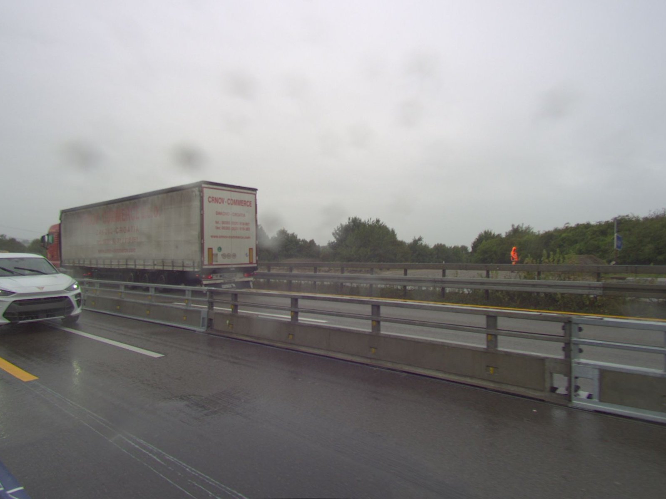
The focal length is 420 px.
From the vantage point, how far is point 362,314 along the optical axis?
10075 millimetres

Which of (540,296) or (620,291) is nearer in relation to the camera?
(620,291)

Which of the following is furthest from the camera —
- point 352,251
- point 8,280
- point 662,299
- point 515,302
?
point 352,251

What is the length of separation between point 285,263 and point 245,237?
2029 millimetres

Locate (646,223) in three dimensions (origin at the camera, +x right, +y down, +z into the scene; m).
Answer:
(28.95, -2.37, 40.15)

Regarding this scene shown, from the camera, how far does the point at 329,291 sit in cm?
1576

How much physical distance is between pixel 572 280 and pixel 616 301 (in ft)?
3.54

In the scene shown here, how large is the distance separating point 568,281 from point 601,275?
72 centimetres

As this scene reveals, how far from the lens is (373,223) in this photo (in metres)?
67.3

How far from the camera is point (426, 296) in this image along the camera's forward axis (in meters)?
13.6

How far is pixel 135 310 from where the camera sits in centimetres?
955

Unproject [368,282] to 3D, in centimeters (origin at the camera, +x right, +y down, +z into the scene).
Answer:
(121, 111, 1439)

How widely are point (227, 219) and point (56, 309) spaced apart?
5.46 m

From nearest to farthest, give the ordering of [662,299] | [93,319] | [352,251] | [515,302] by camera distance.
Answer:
1. [662,299]
2. [93,319]
3. [515,302]
4. [352,251]

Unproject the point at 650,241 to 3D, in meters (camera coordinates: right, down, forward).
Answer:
(29.14, -0.71, 39.92)

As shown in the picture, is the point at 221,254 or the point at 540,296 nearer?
the point at 540,296

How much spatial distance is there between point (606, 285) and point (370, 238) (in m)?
56.1

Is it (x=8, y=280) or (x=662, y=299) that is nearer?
(x=8, y=280)

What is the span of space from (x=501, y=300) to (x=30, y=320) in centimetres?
1226

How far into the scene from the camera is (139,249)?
16.9 metres

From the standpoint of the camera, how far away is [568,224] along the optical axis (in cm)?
5223

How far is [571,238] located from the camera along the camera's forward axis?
49.5m

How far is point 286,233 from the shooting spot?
15.2 meters
